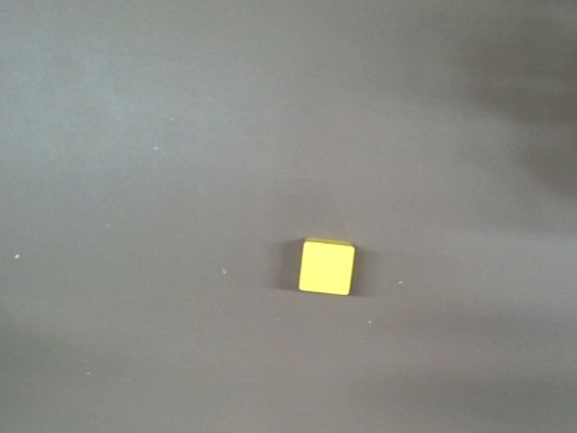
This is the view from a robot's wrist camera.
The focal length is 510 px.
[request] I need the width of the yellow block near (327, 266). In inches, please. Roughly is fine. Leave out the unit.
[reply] 2
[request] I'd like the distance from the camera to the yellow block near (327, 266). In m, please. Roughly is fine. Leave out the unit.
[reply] 0.50
